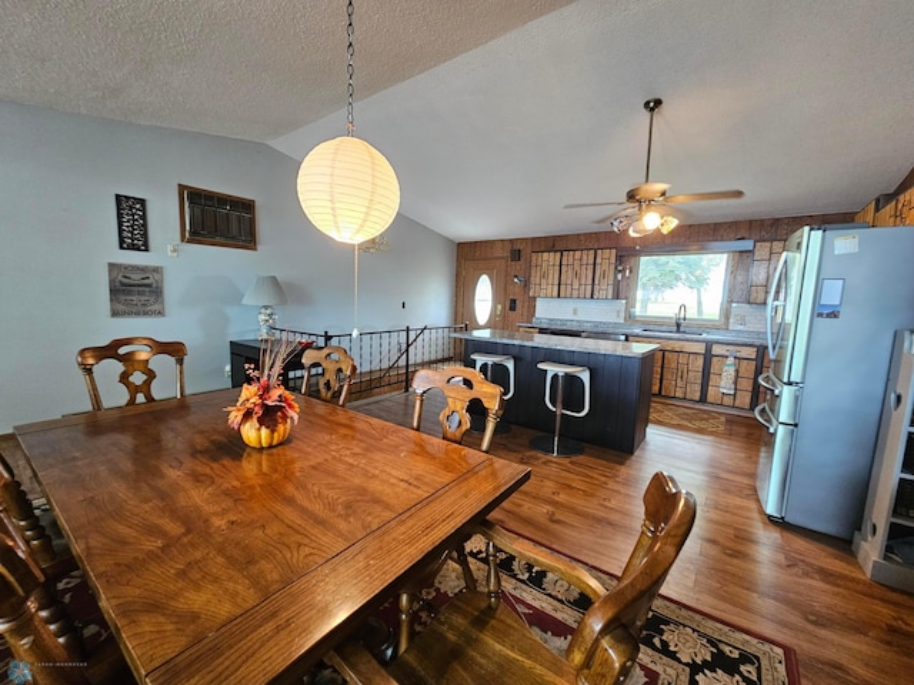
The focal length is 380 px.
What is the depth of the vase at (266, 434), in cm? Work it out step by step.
Edges: (239, 432), (290, 433)
True size: about 19.3 cm
Size in pixels = sqrt((290 - 239)^2 + (433 - 432)^2) = 51 px
Depth = focal length * true size / size in pixels = 380 * 19.3 / 51 = 143.8 cm
